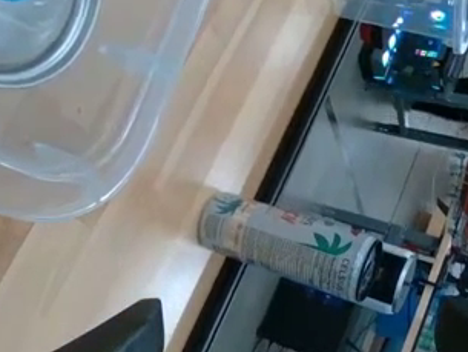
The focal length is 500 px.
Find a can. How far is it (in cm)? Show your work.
Pixel: (312, 249)
Endpoints: (203, 211), (375, 272)
Span in pixels = √((375 - 203)² + (272 - 211)²) = 182 px
True span ≈ 16.0 cm
Distance = focal length × true span / span in pixels = 500 × 16.0 / 182 = 44.0 cm
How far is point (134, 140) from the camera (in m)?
0.134
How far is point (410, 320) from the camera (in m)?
3.074
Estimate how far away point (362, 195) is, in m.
3.815
